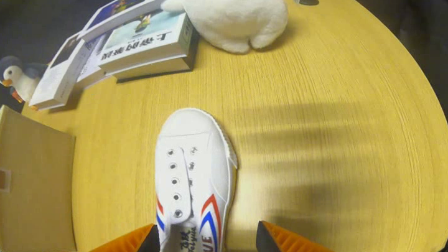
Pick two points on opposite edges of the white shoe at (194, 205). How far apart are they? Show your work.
Physical size: about 7.7 cm
Edges: (156, 205), (231, 205)
Apparent size = 231 - 156 = 75 px
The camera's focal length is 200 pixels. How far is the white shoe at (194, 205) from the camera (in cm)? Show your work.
Distance from the camera = focal length * physical size / apparent size = 200 * 7.7 / 75 = 20.5 cm
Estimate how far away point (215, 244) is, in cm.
17.5
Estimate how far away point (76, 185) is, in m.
0.330
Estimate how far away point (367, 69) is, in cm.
21.3
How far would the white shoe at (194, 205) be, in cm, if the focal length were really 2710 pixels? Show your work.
Distance from the camera = focal length * physical size / apparent size = 2710 * 7.7 / 75 = 278.2 cm
